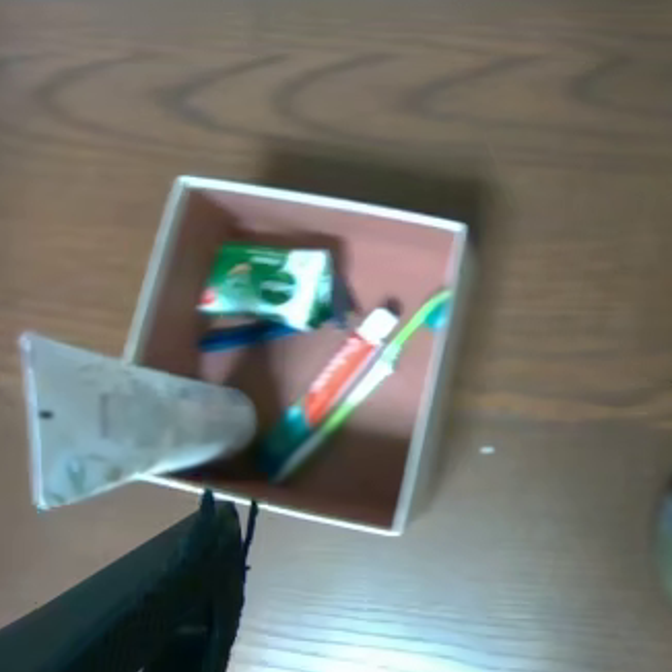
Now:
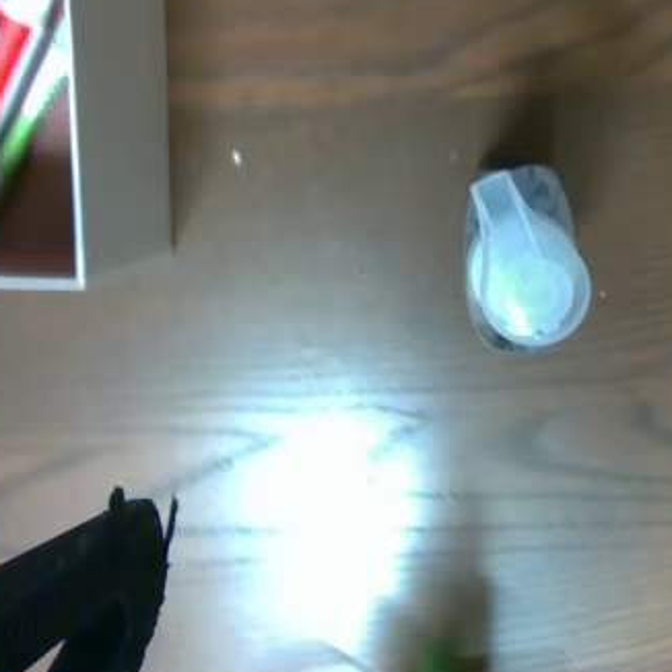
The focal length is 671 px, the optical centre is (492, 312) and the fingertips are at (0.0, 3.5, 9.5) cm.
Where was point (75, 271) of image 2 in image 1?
[392, 526]
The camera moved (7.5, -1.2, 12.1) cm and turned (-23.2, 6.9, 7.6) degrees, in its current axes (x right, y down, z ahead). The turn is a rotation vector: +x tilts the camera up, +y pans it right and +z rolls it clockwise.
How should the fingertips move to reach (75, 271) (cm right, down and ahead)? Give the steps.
Match in image 1: (392, 526)
Lens distortion: small
Without the rotation = (392, 526) rotated by (23.2, -6.9, -7.6) degrees = (324, 266)
Parallax in x = 324 - 75 = 249 px
Pixels from centre = 324 - 492 = -168 px
Depth = (focal length * move right - pixels from centre * move ahead) / parallax = (671 * 7.5 - (-168) * 12.1) / 249 = (5032.5 - (-2032.8)) / 249 = 7065.3 / 249 = 28.4 cm
Right of the camera ~ -17.8 cm
Down from the camera ~ -1.8 cm
From the fingertips = (right, down, depth) - fingertips = (-17.8, -1.8, 28.4) - (0.0, 3.5, 9.5) = (-17.8, -5.3, 18.9) cm
Between the fingers? no
